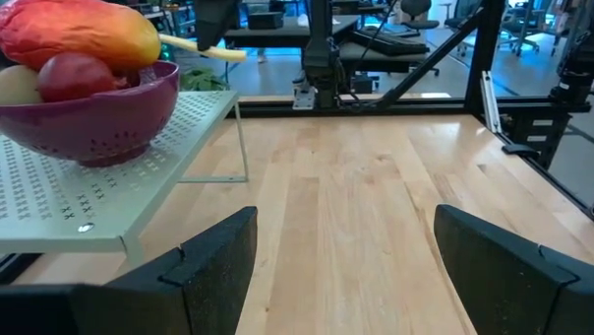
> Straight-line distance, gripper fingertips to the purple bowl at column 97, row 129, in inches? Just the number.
8.1
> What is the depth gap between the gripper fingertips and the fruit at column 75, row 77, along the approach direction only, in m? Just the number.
0.124
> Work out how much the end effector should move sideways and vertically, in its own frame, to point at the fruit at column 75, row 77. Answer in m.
0.174 left, 0.036 up
